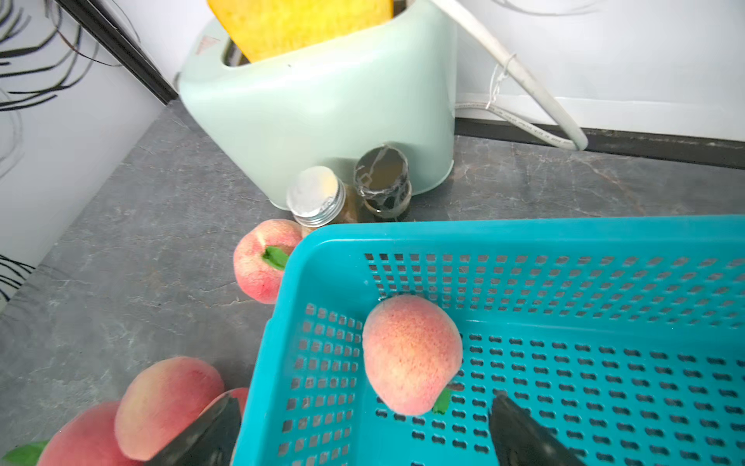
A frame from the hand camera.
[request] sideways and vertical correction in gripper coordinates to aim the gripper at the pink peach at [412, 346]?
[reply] Right: 3.0 cm, down: 4.8 cm
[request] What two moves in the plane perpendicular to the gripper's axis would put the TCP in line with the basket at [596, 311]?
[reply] Right: 16.5 cm, down: 4.3 cm
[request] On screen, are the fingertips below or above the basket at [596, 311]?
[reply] Below
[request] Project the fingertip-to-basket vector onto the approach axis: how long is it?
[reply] 8.2 cm
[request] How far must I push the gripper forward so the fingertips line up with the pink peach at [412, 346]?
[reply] 5.6 cm
